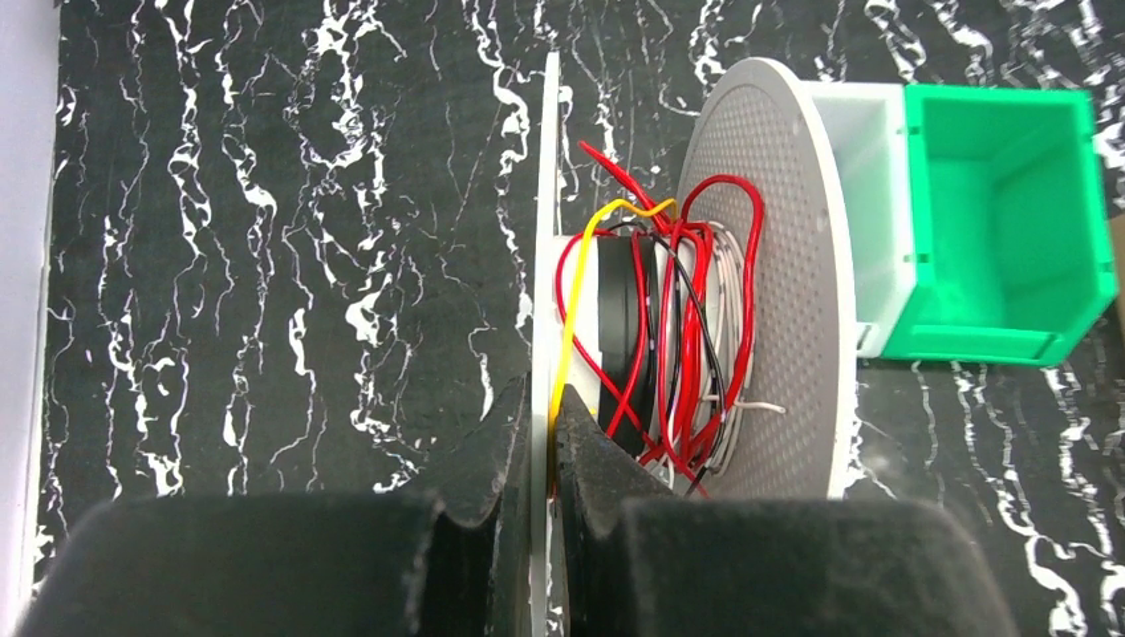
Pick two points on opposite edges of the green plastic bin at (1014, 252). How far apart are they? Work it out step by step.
Actual size ≈ 18.3 cm
Edge pixels: (997, 361), (1009, 89)
Size in pixels = sqrt((1009 - 997)^2 + (361 - 89)^2) = 272 px
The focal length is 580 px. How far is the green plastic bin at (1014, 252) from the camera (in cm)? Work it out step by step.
Depth = focal length * actual size / size in pixels = 580 * 18.3 / 272 = 39.0 cm
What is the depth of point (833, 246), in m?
0.125
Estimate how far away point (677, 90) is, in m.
0.475
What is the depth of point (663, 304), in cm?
17.5
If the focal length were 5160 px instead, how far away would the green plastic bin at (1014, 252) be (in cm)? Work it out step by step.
Depth = focal length * actual size / size in pixels = 5160 * 18.3 / 272 = 347.2 cm
